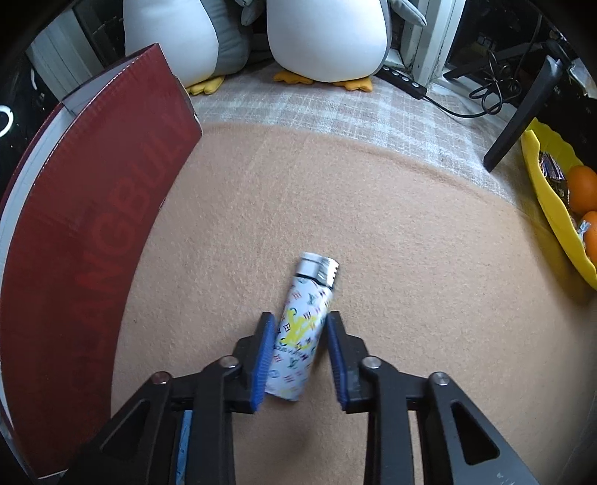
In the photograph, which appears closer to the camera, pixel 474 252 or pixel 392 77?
pixel 474 252

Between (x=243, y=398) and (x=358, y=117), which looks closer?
(x=243, y=398)

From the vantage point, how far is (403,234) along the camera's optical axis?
13.9cm

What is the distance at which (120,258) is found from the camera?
0.402 feet

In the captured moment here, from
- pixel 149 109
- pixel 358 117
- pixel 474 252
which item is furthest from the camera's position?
pixel 358 117

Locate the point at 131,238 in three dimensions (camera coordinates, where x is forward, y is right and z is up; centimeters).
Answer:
(12.9, -11.7, 1.4)

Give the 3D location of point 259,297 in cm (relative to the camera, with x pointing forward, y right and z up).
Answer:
(13.2, -2.3, -2.2)

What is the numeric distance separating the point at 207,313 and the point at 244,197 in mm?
81

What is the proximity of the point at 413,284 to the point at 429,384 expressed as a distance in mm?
76

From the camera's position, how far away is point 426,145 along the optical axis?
0.16 m

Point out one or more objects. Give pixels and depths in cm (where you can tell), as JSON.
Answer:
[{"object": "red box", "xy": [93, 231]}, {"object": "patterned lighter", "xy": [301, 336], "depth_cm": 11.4}, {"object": "tan mat", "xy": [391, 231], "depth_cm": 14.0}]

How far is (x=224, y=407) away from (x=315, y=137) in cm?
18.1

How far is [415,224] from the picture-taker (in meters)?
0.14

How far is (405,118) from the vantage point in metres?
0.17

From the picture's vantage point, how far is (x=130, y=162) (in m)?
0.11

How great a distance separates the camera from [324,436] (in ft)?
0.35

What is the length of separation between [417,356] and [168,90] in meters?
0.24

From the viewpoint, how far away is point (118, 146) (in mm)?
93
